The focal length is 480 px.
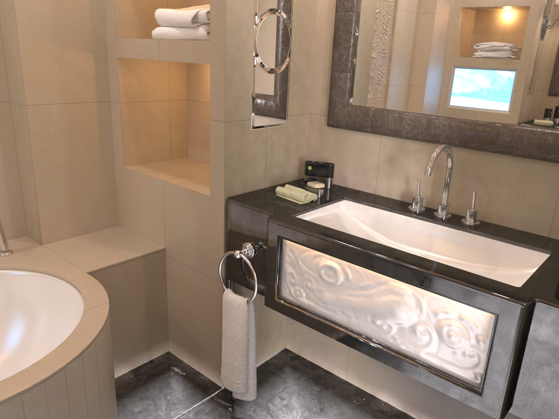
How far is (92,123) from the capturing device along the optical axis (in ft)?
7.07

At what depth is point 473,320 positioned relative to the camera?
4.06 feet

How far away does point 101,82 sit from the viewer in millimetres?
2142

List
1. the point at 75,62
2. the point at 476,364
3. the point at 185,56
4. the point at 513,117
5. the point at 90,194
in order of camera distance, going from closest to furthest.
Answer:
1. the point at 476,364
2. the point at 513,117
3. the point at 185,56
4. the point at 75,62
5. the point at 90,194

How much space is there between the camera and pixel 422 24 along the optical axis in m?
1.67

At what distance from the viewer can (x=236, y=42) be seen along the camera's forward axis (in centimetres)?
168

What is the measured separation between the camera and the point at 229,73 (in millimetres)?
1688

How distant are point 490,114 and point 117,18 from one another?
1.54m

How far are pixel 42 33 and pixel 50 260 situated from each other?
90 cm

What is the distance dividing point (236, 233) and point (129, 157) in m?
0.77

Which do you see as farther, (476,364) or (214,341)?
(214,341)

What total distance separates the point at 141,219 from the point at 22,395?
1086mm

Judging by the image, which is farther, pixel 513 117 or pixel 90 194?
pixel 90 194

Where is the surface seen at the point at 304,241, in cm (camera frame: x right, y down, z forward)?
(8, 10, 153)

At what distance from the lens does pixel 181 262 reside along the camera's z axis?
209 centimetres

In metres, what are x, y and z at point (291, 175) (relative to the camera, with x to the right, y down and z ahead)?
(0.05, -0.15, 2.09)

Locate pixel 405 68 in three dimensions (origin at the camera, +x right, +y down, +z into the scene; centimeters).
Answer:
(45, -51, 174)

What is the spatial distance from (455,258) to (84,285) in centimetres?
132

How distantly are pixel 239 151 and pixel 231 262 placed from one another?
0.43m

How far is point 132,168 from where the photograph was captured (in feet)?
7.33

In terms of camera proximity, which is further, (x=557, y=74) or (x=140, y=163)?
(x=140, y=163)

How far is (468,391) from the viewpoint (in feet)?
4.14

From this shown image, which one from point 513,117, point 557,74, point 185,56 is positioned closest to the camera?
point 557,74
